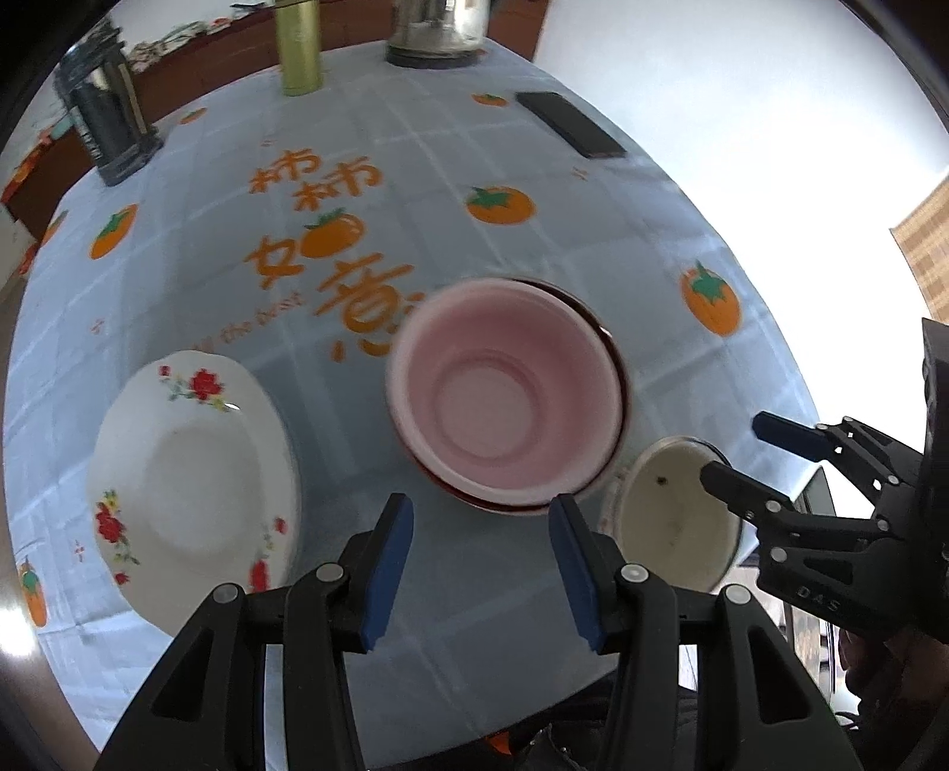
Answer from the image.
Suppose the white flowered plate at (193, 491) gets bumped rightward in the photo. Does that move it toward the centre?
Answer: yes
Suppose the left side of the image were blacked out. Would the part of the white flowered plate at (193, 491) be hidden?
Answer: yes
